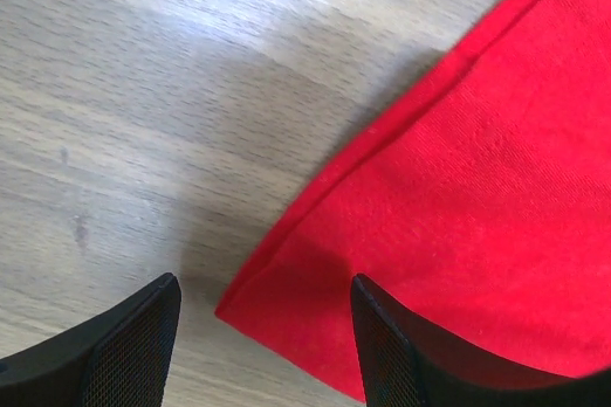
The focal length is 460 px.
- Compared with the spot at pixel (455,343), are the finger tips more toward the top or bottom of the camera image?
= top
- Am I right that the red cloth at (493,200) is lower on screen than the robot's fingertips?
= no
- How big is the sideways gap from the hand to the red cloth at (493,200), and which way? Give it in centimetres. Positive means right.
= 7.4
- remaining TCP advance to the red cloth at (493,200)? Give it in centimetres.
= 1.9
